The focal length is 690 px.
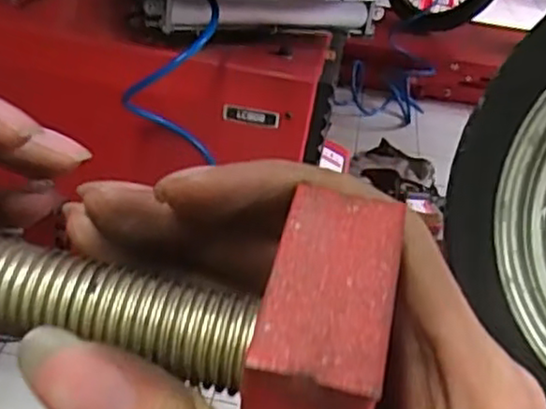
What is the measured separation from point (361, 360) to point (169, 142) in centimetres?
123.0

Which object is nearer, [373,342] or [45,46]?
[373,342]

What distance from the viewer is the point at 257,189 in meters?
0.12

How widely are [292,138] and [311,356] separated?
3.950ft

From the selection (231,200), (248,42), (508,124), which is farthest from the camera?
(248,42)

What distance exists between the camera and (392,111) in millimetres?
2690

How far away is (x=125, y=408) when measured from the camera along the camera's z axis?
0.11 meters

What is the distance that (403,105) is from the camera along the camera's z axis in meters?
2.67

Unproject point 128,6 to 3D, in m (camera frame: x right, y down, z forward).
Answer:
(-0.266, -0.366, 1.266)

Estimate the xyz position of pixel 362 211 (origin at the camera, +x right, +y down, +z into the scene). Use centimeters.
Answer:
(1.6, 0.1, 12.2)

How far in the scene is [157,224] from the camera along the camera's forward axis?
133mm

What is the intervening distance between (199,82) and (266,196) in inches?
44.53

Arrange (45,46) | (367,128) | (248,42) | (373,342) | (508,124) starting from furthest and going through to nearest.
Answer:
(367,128)
(45,46)
(248,42)
(508,124)
(373,342)

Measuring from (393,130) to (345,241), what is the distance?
8.589ft

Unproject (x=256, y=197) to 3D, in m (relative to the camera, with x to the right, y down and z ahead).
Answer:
(-0.003, -0.001, 0.126)

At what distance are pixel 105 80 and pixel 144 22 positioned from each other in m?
0.26

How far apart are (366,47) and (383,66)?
0.11m

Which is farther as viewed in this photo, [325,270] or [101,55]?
[101,55]

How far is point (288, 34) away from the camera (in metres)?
1.30

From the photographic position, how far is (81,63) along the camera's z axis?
1.43 meters

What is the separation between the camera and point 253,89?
1251 mm

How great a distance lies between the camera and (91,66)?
1.44 m

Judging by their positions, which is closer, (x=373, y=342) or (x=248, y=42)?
(x=373, y=342)
